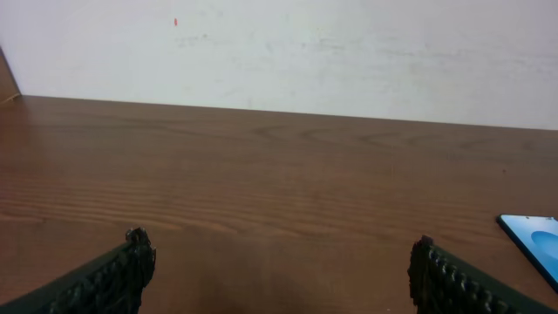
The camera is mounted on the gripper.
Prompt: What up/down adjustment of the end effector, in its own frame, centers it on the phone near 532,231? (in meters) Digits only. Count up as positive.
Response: -0.159

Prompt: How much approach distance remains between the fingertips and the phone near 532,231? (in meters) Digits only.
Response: 0.197

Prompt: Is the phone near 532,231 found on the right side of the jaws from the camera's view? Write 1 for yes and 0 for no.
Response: 1

